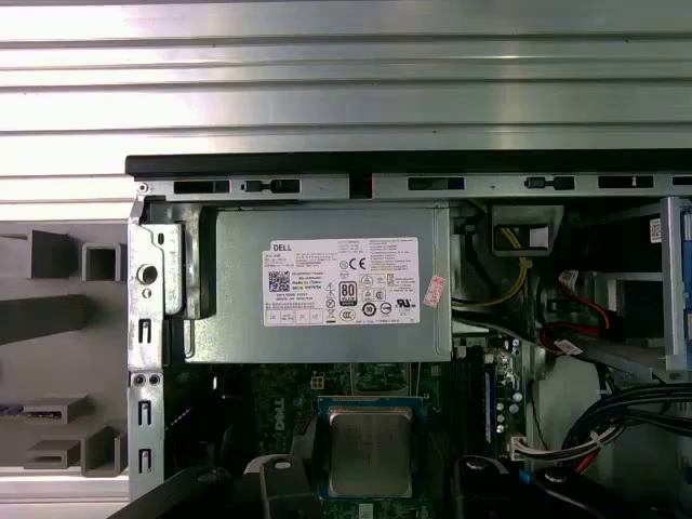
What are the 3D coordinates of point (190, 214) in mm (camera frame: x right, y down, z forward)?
(-76, -24, 207)

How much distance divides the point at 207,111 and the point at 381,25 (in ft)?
0.566

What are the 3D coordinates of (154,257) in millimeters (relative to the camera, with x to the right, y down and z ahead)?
(-92, -3, 203)

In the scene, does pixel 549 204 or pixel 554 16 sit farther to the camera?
pixel 554 16

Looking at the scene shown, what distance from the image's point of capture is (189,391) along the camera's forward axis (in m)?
0.236

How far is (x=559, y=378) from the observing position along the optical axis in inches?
13.28

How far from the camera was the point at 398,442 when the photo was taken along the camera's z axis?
148 mm

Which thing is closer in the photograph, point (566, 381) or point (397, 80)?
point (566, 381)

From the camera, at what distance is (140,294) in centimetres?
20.2

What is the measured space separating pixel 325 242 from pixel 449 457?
123 mm

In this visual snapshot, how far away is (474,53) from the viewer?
37.6cm

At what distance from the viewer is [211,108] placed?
37.6cm

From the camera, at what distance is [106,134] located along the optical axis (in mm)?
375

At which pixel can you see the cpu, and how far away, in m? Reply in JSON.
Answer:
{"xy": [370, 448], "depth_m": 0.149}

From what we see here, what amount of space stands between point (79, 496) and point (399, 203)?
377 millimetres

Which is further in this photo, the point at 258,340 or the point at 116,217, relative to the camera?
the point at 116,217

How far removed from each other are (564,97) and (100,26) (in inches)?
16.49

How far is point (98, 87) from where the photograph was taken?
1.235 ft
